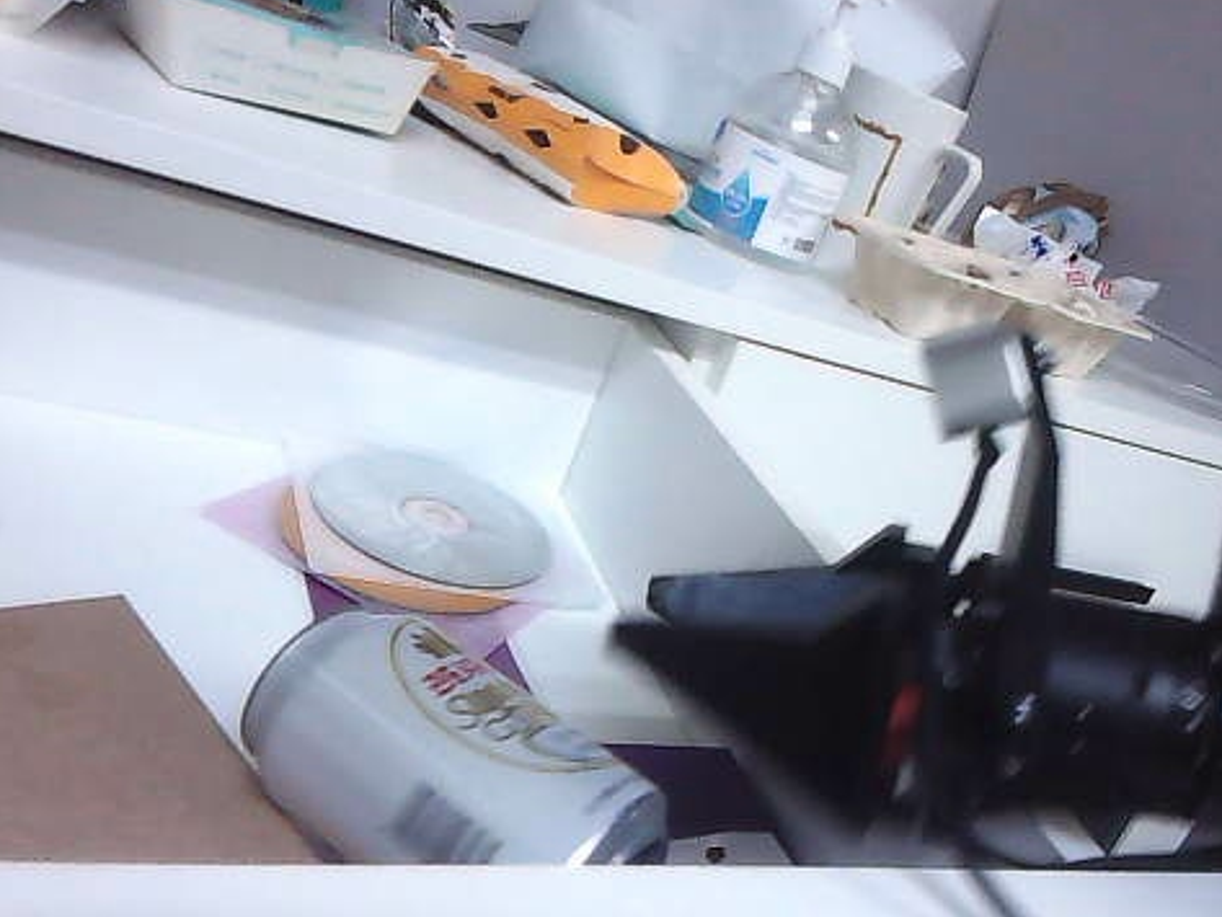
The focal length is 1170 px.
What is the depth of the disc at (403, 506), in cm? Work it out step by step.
Actual span: about 11.2 cm
Edges: (326, 468), (539, 574)
Span in pixels = sqrt((539 - 326)^2 + (574 - 468)^2) = 238 px
Depth = focal length * actual span / span in pixels = 1170 * 11.2 / 238 = 55.1 cm
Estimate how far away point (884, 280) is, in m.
0.67
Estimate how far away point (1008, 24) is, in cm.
127.2
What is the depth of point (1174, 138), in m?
1.09
